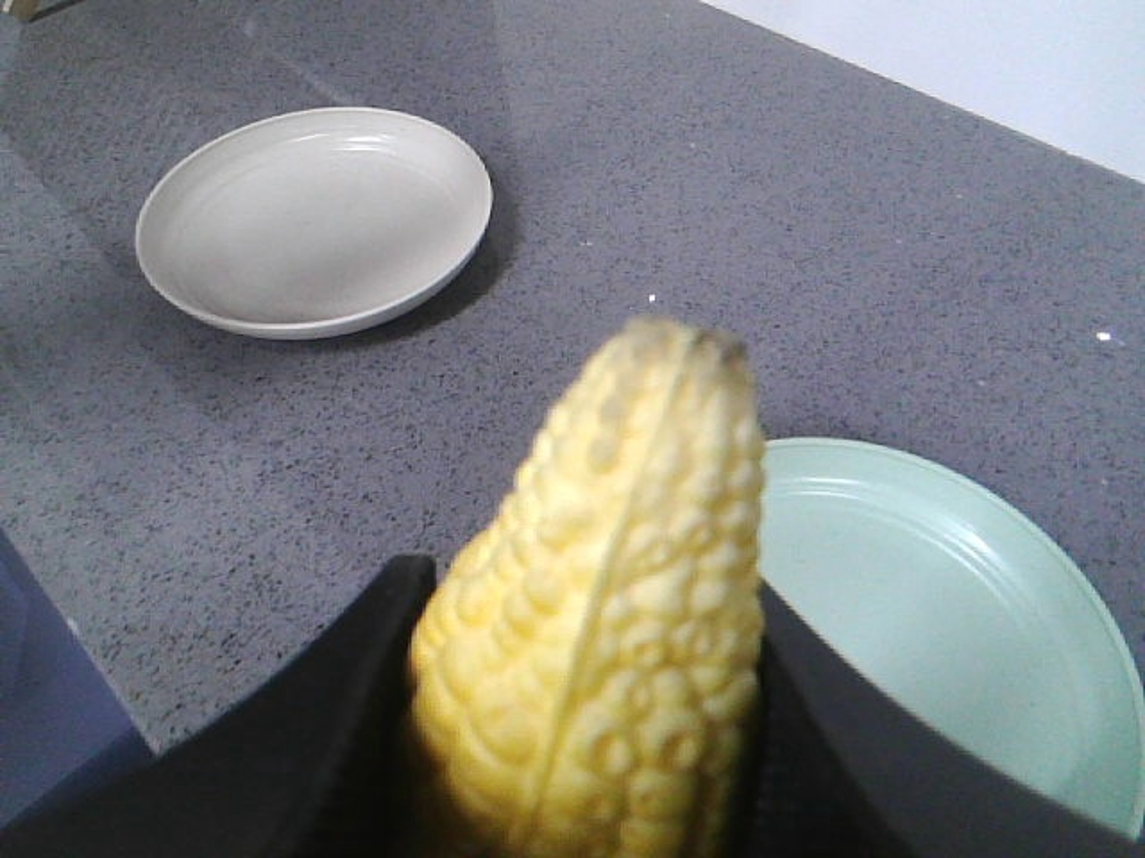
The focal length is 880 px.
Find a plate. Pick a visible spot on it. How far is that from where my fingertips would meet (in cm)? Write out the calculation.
Where the fingertips would meet: at (572, 620), depth ≈ 12.0 cm
Plate: at (312, 224), depth ≈ 52.5 cm
Forward = object depth - fingertip depth = 52.5 - 12.0 = 40.5 cm
Right of the fingertips ≈ -15.3 cm
Down from the fingertips ≈ -13.4 cm
Straight-line distance = √(forward² + right² + down²) = √(40.5² + (-15.3)² + (-13.4)²) = 45.3 cm
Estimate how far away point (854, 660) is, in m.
0.349
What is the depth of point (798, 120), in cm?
60.2
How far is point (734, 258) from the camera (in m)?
0.511
